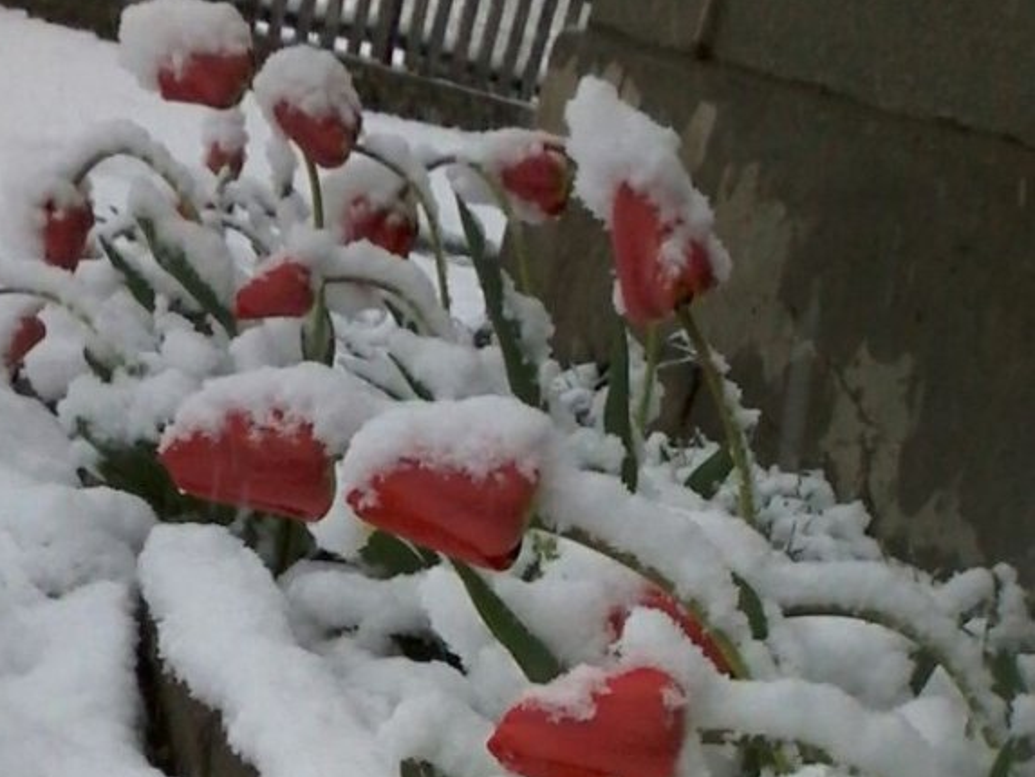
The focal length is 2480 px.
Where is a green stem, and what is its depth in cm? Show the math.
Location: (723, 414)
Edge pixels: (687, 306), (755, 526)
Size in pixels = √((755 - 687)² + (526 - 306)²) = 230 px
Actual size ≈ 9.9 cm
Depth = focal length · actual size / size in pixels = 2480 · 9.9 / 230 = 106.7 cm
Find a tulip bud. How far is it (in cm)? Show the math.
Location: (598, 736)
Edge pixels: (488, 743), (683, 729)
Size in pixels = √((683 - 488)² + (743 - 729)²) = 196 px
Actual size ≈ 5.5 cm
Depth = focal length · actual size / size in pixels = 2480 · 5.5 / 196 = 69.6 cm
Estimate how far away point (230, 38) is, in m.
1.428
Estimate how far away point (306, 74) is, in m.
1.353
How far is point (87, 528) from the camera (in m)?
1.403
